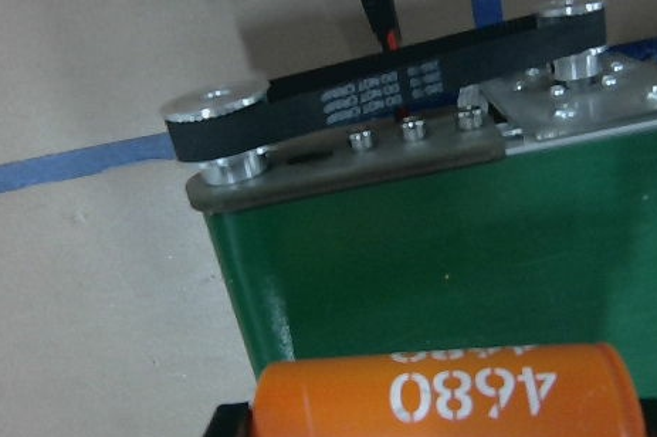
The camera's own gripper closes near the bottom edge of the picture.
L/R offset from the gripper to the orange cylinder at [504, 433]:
1.1 cm to the right
